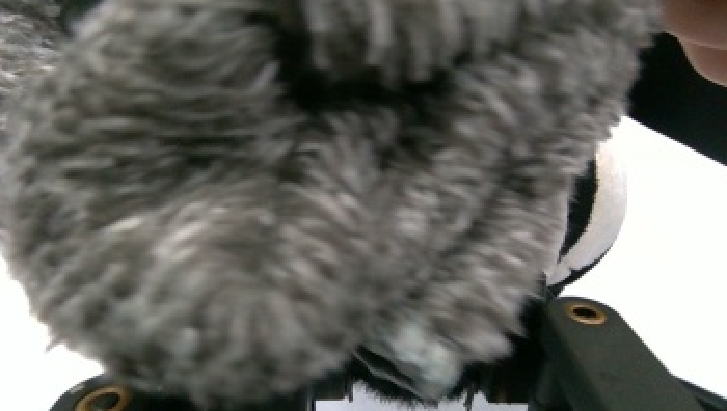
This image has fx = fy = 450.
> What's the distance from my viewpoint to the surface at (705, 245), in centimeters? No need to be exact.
Roughly 33 centimeters from the viewpoint.
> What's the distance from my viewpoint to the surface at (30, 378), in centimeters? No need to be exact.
Roughly 19 centimeters from the viewpoint.
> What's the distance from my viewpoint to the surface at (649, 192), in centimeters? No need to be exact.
Roughly 36 centimeters from the viewpoint.
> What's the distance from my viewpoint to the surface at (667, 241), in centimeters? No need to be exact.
Roughly 32 centimeters from the viewpoint.
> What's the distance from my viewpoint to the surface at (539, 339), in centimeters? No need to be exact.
Roughly 9 centimeters from the viewpoint.
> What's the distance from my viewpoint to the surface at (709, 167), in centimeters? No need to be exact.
Roughly 41 centimeters from the viewpoint.
